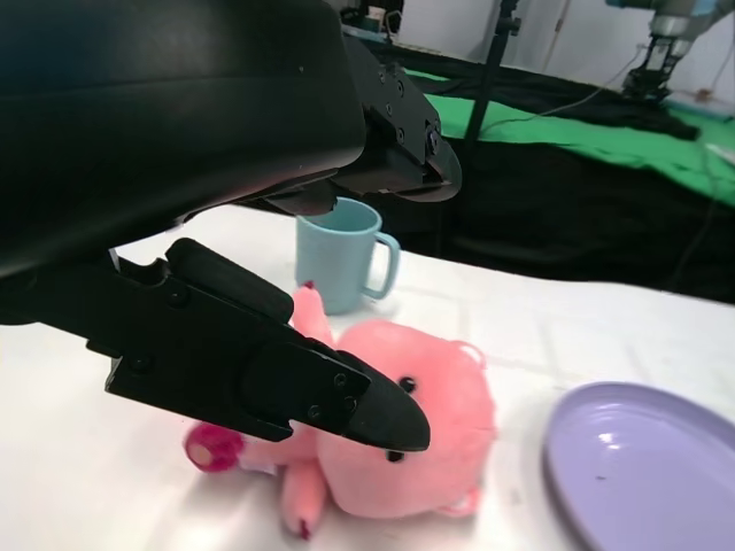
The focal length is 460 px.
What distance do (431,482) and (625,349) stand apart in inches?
12.80

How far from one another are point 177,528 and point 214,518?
2.0 cm

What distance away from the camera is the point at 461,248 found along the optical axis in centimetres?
90.6

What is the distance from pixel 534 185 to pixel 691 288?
35.6 cm

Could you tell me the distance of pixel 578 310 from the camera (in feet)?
1.75

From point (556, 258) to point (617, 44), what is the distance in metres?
1.24

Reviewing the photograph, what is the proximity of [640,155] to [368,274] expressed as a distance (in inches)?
24.82

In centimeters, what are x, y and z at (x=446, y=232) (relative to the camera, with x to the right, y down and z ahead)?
(14.4, -8.6, 90.7)

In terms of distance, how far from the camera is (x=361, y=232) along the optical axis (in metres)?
0.40

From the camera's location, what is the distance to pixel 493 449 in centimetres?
34.9

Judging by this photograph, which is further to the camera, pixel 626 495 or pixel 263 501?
pixel 626 495

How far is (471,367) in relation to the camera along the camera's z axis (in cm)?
29.1

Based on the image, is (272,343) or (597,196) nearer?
(272,343)

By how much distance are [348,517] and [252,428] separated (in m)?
0.22

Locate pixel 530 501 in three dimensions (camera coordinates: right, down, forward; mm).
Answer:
(109, 158, 316)

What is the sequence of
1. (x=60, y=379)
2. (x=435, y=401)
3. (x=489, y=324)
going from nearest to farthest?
(x=435, y=401), (x=60, y=379), (x=489, y=324)

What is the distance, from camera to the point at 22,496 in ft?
0.84

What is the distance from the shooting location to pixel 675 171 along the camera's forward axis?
0.77m

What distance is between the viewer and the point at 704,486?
34.4cm

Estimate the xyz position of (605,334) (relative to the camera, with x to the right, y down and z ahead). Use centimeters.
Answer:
(25.6, 6.5, 50.0)

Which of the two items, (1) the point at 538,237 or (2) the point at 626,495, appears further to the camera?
(1) the point at 538,237

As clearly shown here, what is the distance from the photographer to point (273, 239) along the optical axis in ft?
1.81

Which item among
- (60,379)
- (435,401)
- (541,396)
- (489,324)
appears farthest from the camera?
(489,324)
